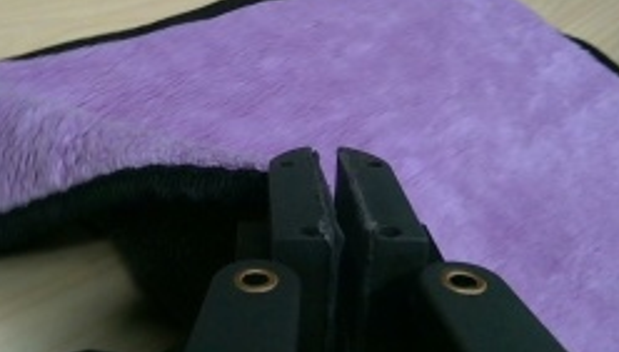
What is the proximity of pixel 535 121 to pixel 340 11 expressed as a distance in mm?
116

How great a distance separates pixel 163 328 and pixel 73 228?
0.043 m

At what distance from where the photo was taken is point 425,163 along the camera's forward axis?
0.780 ft

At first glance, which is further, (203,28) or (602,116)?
(602,116)

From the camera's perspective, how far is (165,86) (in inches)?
8.33

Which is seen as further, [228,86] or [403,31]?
[403,31]

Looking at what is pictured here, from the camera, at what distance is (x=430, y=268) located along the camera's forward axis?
3.03 inches

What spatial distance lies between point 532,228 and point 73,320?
0.600 feet

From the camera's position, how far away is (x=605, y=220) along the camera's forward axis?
254 millimetres

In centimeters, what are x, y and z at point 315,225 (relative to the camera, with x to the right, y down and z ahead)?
(0.1, 0.8, 8.3)

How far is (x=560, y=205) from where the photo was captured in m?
0.251

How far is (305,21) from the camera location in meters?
0.272

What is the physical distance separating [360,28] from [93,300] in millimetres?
195

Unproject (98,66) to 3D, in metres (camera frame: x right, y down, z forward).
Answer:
(-0.083, -0.043, 0.206)

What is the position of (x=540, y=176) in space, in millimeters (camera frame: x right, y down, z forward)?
(107, 0, 259)

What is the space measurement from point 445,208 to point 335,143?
0.052 metres

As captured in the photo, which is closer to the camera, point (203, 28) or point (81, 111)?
point (81, 111)

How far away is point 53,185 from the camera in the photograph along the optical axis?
133mm

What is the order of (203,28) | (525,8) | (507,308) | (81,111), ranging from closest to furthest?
(507,308) → (81,111) → (203,28) → (525,8)

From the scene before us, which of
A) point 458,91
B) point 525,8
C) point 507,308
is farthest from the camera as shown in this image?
point 525,8

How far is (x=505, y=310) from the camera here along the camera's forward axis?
0.067 metres

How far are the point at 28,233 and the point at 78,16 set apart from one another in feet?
0.416

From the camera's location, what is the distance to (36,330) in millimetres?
142
